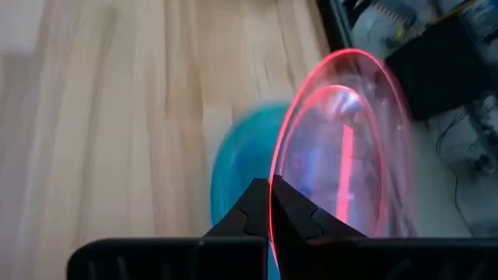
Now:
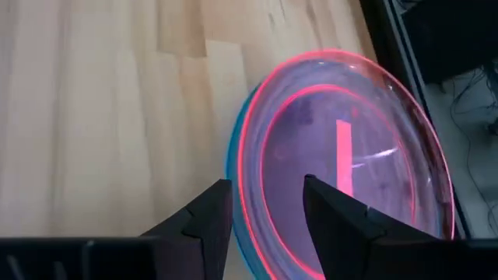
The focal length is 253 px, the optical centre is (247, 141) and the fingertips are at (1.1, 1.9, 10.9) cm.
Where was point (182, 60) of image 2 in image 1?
[183, 123]
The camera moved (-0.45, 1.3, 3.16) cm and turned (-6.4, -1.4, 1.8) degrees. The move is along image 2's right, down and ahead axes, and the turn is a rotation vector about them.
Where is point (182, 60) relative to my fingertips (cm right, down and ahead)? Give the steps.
Match in image 1: (183, 123)
Lens distortion: small
With the camera's turn undone = (183, 123) rotated by (6.4, 1.4, -1.8) degrees = (188, 96)
Parallax in y = 96 - 60 = 36 px
Pixels from centre = 96 - 141 = -45 px
Depth = (focal length * move down - pixels from centre * move ahead) / parallax = (253 * 1.3 - (-45) * 3.16) / 36 = (328.9 - (-142.2)) / 36 = 471.1 / 36 = 13.1 cm
Right of the camera = (x - centre x) * depth / focal length = (182 - 247) * 13.1 / 253 = -3.4 cm
Down from the camera = (y - centre y) * depth / focal length = (60 - 141) * 13.1 / 253 = -4.2 cm
From the fingertips = (right, down, depth) - fingertips = (-3.4, -4.2, 13.1) - (1.1, 1.9, 10.9) = (-4.5, -6.1, 2.2) cm
Between the fingers? no
